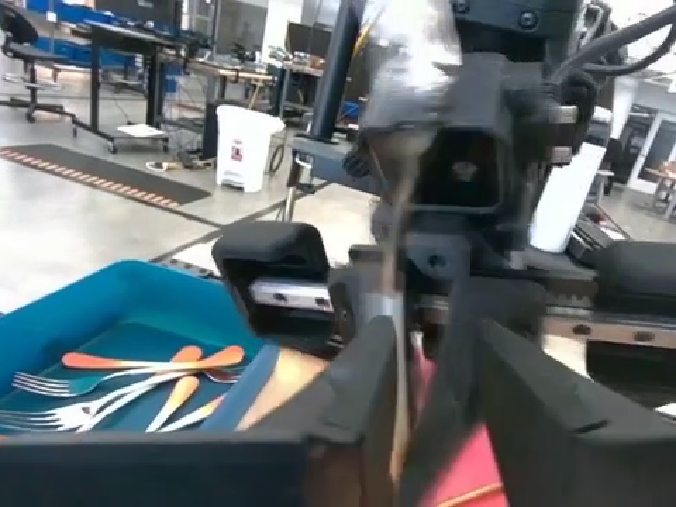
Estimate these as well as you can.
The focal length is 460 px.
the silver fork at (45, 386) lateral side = left
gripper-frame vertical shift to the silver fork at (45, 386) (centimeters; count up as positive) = -16.6
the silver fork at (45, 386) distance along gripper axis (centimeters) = 20.9
